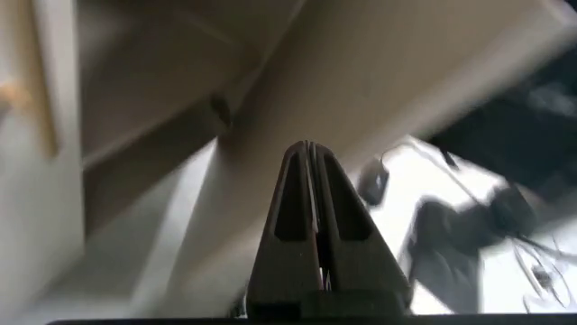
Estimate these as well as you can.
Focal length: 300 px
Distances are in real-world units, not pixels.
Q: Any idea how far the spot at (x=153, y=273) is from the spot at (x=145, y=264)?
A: Approximately 27 mm.
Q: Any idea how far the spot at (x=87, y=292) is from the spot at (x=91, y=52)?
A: Approximately 475 mm.
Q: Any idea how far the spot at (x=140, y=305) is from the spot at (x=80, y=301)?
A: Approximately 112 mm.
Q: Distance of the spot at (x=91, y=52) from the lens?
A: Approximately 398 mm.
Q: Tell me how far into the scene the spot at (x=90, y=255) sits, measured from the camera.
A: Approximately 618 mm.
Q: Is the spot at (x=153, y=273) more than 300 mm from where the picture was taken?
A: Yes.
